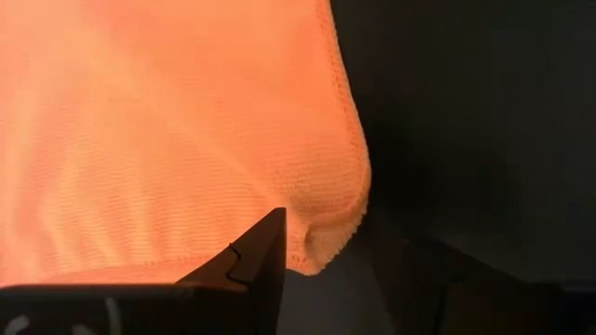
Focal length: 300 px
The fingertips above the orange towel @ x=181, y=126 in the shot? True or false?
False.

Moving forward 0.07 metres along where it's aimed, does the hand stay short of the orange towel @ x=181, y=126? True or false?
False.

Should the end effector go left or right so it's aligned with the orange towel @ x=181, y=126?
left

